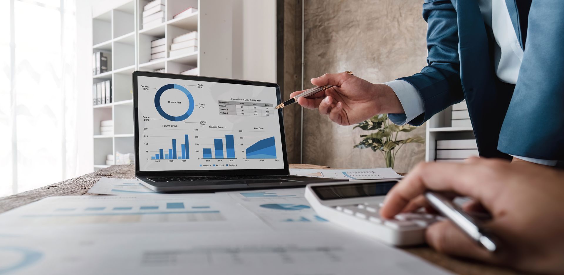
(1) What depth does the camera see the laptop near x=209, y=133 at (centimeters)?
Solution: about 72.6 cm
